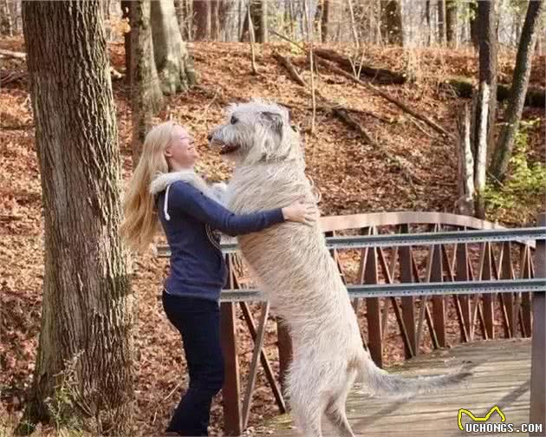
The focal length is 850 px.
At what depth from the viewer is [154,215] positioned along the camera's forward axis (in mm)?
4270

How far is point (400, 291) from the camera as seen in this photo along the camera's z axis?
4.54 metres

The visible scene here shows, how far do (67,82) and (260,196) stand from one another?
1702 mm

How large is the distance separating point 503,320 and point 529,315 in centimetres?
175

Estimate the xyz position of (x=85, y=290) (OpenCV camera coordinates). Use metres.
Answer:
(-1.09, 0.42, 4.93)

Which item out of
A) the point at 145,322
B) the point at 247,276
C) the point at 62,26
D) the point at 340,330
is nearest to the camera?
the point at 340,330

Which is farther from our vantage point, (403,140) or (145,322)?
(403,140)

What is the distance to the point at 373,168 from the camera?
49.0ft

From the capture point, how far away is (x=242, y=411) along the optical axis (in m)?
5.19

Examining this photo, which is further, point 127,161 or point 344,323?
point 127,161

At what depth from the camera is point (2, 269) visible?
8914 mm

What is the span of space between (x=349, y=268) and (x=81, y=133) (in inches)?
293

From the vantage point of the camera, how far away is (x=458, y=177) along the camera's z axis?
568 inches

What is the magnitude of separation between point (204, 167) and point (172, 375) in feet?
17.6

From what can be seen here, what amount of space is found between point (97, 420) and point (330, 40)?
1720 cm

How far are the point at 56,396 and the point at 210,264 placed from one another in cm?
147

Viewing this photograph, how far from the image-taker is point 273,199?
3875 mm

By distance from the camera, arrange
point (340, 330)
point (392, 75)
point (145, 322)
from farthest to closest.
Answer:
1. point (392, 75)
2. point (145, 322)
3. point (340, 330)

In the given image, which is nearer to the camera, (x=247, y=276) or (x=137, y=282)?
(x=247, y=276)

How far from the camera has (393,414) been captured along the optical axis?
5078 millimetres

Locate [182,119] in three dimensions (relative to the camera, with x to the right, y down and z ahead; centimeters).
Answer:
(-151, -166, 1411)

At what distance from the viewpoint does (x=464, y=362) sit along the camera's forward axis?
6.84 metres

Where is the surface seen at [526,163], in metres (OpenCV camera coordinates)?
(4.68, -1.02, 15.61)
